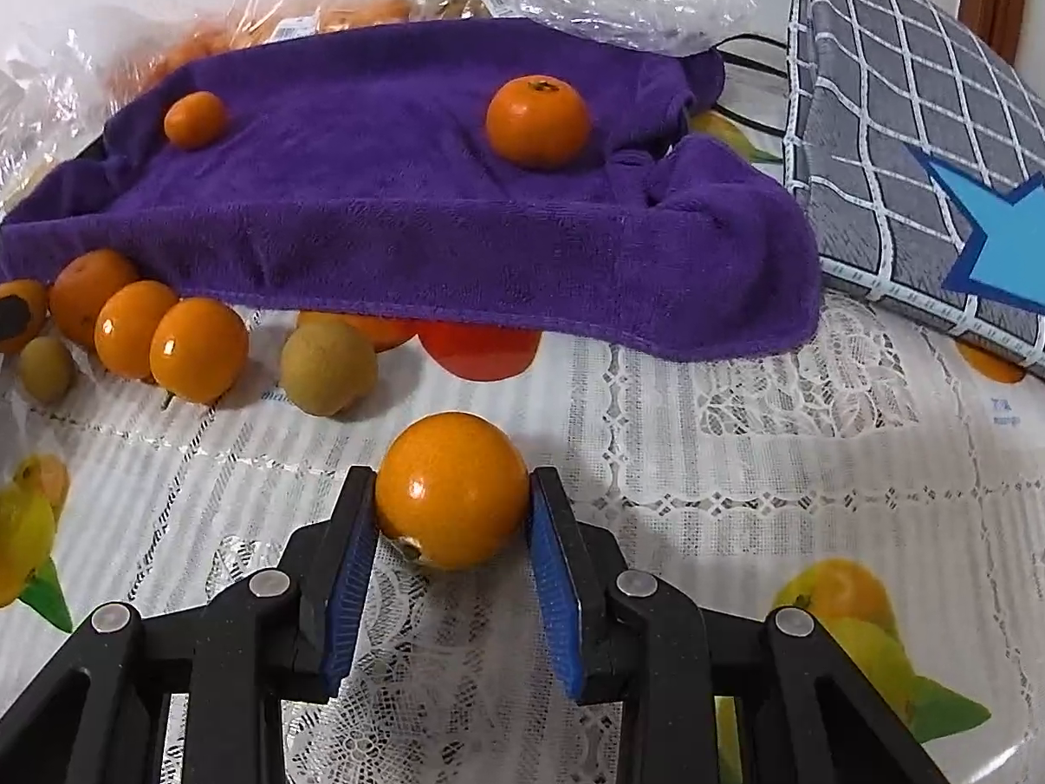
- hey, quick one: if someone slid the grey checked cushion at (x=892, y=239) over to the deep purple towel at (x=353, y=185), would it be getting closer to the camera or farther from it?
= farther
- With the deep purple towel at (x=353, y=185) as the destination, does the larger orange at (x=453, y=482) travel closer to the camera or farther from the camera?
= farther
- Given that the grey checked cushion at (x=892, y=239) won't move, must the larger orange at (x=453, y=482) go left or right to reach it?
= right
- Looking at the picture, is the deep purple towel at (x=353, y=185) down or up from the larger orange at (x=453, y=482)? Just say which.
= up
- Does the deep purple towel at (x=353, y=185) have to shift right or left so it's in the horizontal middle of the photo?
= right
